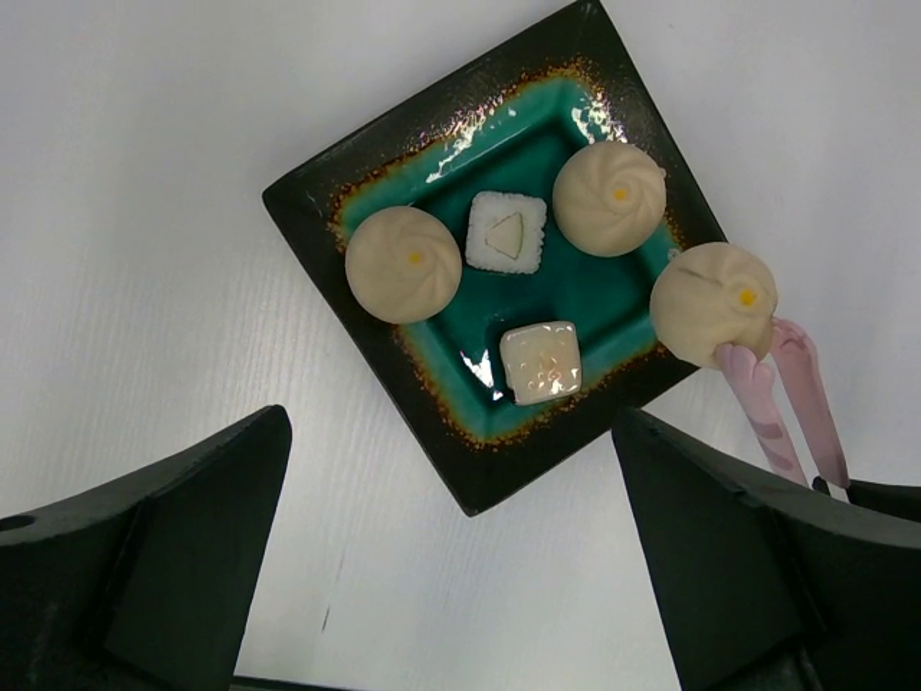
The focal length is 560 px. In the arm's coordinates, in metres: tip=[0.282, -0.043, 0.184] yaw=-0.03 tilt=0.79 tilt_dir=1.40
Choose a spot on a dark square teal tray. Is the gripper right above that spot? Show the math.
Dark square teal tray: at (500, 123)
Spot straight below the gripper: (417, 360)
Error right in the image: about 0.042 m
Error up in the image: about 0.128 m
Image right, in the arm's axes = (cos(yaw), sin(yaw)) = (cos(-0.03), sin(-0.03)) = (1.000, -0.030)
Image up, in the arm's axes = (-sin(yaw), cos(yaw)) = (0.030, 1.000)
Move = error right * image right + error up * image up = 0.042 * (1.000, -0.030) + 0.128 * (0.030, 1.000) = (0.046, 0.127) m
New position = tip + move = (0.282, -0.043) + (0.046, 0.127) = (0.328, 0.084) m
Length of the move = sqrt(0.046^2 + 0.127^2) = 0.135 m
Lined up (within 0.02 m)? 0.135 >= 0.02, so no
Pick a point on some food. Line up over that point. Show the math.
Food: at (609, 187)
Spot straight below the gripper: (417, 360)
Error right in the image: about 0.091 m
Error up in the image: about 0.090 m
Image right, in the arm's axes = (cos(yaw), sin(yaw)) = (cos(-0.03), sin(-0.03)) = (1.000, -0.030)
Image up, in the arm's axes = (-sin(yaw), cos(yaw)) = (0.030, 1.000)
Move = error right * image right + error up * image up = 0.091 * (1.000, -0.030) + 0.090 * (0.030, 1.000) = (0.094, 0.087) m
New position = tip + move = (0.282, -0.043) + (0.094, 0.087) = (0.376, 0.044) m
Length of the move = sqrt(0.094^2 + 0.087^2) = 0.128 m
Lined up already (within 0.02 m)? 0.128 >= 0.02, so no
